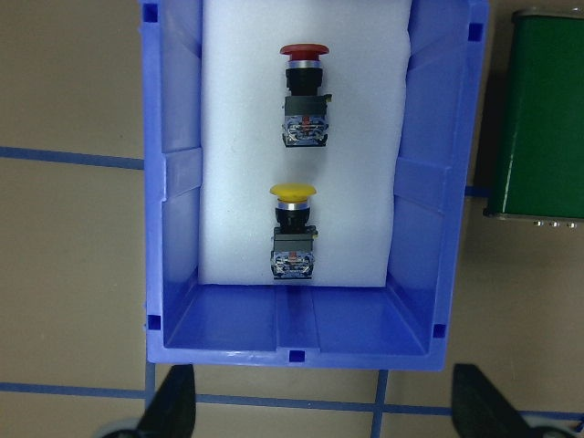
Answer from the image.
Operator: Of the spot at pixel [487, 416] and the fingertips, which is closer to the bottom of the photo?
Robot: the spot at pixel [487, 416]
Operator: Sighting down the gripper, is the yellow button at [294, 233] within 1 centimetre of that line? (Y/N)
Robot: N
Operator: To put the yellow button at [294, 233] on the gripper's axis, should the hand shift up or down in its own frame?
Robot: up
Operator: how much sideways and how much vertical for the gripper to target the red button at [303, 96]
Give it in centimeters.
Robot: left 0.7 centimetres, up 13.4 centimetres
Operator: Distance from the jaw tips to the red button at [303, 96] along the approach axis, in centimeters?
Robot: about 18.3 centimetres
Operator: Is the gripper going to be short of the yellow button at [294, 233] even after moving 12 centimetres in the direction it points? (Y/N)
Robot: Y
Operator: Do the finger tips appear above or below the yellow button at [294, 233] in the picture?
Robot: below
